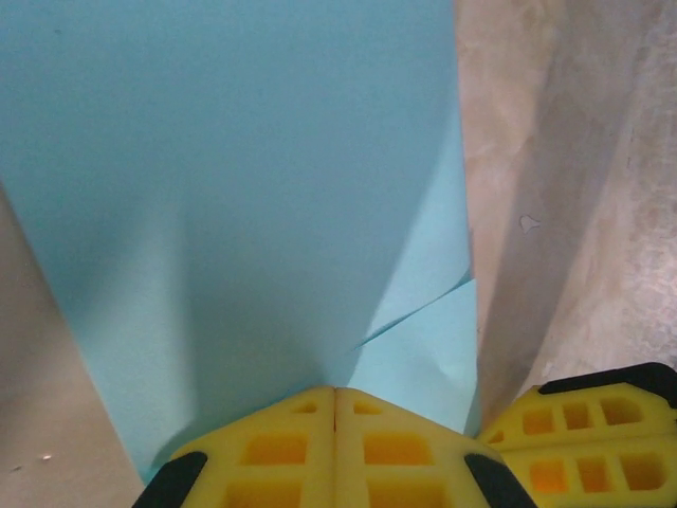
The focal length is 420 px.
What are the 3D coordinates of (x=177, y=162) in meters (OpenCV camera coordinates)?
(-0.025, -0.015, 0.068)

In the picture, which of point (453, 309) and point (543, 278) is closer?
point (453, 309)

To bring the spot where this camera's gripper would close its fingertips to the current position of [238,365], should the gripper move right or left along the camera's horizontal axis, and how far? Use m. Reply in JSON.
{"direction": "left", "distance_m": 0.019}

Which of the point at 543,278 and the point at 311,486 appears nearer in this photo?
the point at 311,486

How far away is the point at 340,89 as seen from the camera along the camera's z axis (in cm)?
8.7

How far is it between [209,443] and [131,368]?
0.02 m

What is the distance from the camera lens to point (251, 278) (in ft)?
0.26

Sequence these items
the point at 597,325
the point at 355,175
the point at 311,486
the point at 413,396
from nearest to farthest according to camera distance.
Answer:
1. the point at 311,486
2. the point at 355,175
3. the point at 413,396
4. the point at 597,325

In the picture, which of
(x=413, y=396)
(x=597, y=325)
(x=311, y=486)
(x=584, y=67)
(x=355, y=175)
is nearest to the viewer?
(x=311, y=486)

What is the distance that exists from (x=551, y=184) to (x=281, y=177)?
0.12m

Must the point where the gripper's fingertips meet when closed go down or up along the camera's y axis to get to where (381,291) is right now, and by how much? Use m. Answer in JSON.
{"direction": "up", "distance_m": 0.026}

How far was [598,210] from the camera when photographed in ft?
0.64

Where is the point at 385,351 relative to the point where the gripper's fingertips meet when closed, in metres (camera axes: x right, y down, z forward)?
(0.013, -0.010, 0.014)

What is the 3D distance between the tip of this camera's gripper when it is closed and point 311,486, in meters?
0.04

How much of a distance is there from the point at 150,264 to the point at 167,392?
2.3 centimetres

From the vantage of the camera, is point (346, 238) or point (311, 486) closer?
point (311, 486)

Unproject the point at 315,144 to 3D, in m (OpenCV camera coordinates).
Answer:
(-0.003, -0.023, 0.085)

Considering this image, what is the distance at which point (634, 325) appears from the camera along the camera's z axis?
268mm

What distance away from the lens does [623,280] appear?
239 mm

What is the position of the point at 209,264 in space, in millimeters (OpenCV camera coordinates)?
(-22, 1, 74)

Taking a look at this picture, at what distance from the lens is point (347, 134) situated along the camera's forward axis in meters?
0.09

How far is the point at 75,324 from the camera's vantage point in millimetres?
61

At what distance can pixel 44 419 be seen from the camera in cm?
6.0

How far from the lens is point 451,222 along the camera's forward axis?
4.70 inches

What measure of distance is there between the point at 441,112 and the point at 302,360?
0.07 metres

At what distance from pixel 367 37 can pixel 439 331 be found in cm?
8.1

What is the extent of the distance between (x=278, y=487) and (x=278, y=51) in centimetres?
7.4
